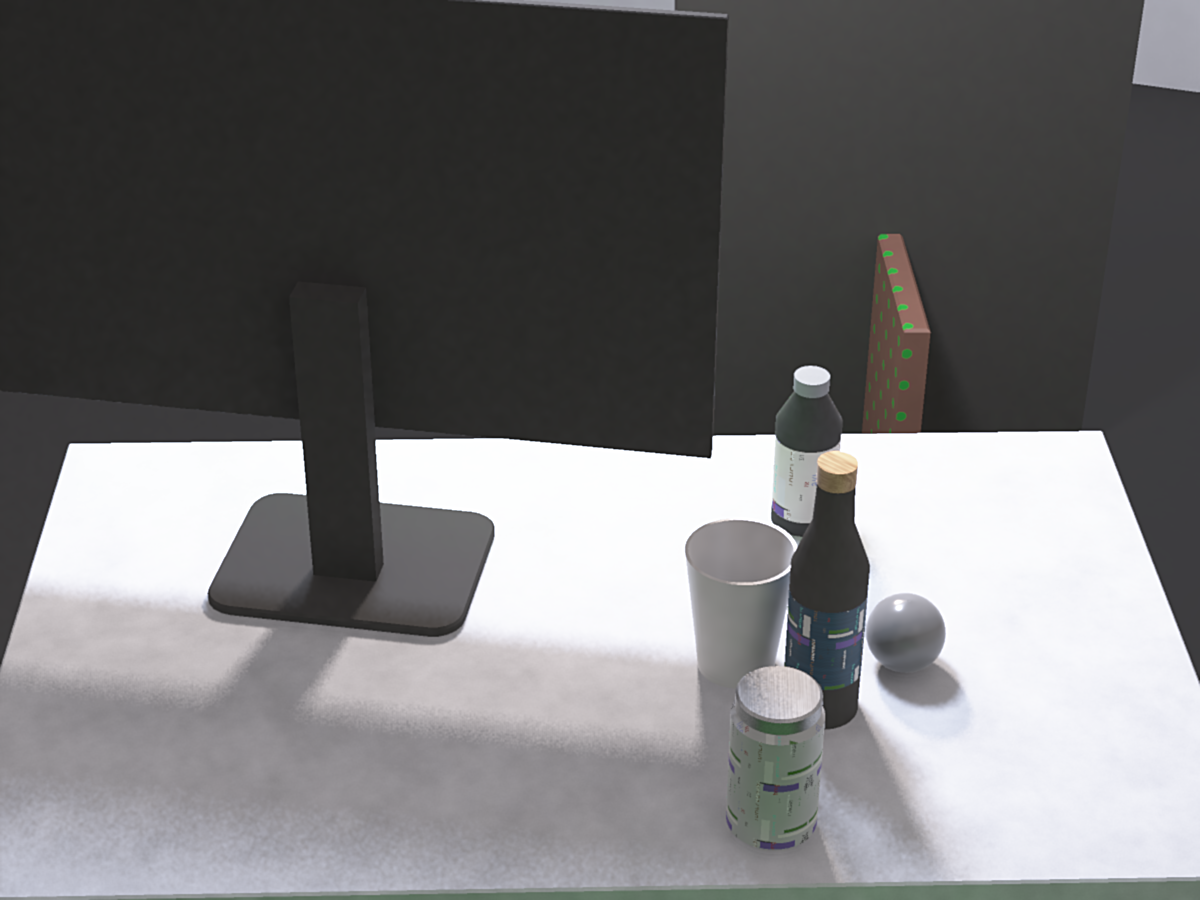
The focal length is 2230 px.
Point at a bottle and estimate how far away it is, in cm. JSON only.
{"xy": [830, 592], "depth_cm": 165.9}
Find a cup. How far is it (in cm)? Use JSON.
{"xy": [734, 609], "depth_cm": 171.8}
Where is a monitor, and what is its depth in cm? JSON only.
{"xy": [366, 250], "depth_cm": 172.6}
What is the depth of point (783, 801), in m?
1.589
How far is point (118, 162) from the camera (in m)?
1.720
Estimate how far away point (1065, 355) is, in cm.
338.0
